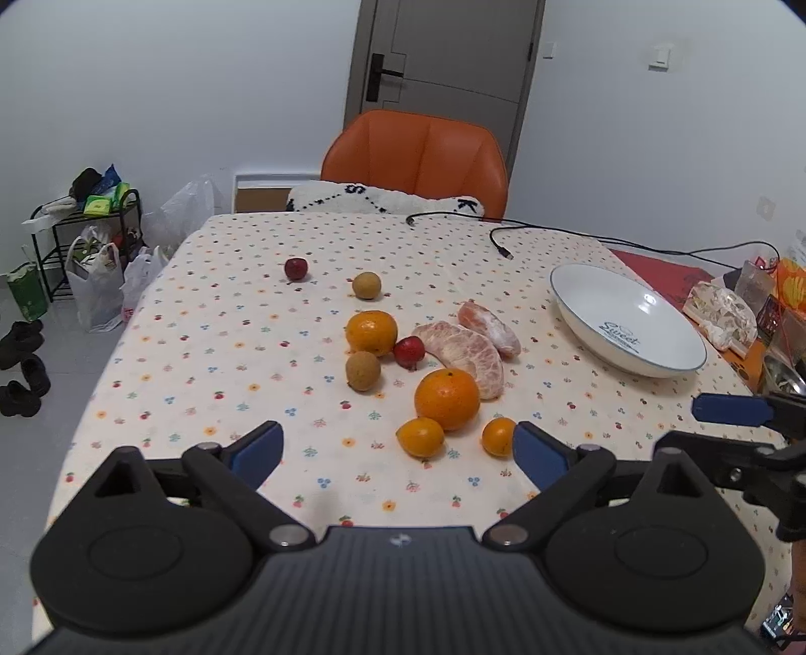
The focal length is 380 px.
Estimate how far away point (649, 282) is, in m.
0.551
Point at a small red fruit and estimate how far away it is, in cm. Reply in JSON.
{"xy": [409, 348], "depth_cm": 27.7}
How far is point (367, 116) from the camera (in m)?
0.869
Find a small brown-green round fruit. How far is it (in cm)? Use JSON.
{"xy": [362, 367], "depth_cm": 25.2}
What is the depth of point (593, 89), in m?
1.095
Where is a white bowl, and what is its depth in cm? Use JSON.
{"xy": [614, 315], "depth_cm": 40.3}
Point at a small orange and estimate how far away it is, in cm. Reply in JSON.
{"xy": [446, 396], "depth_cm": 22.7}
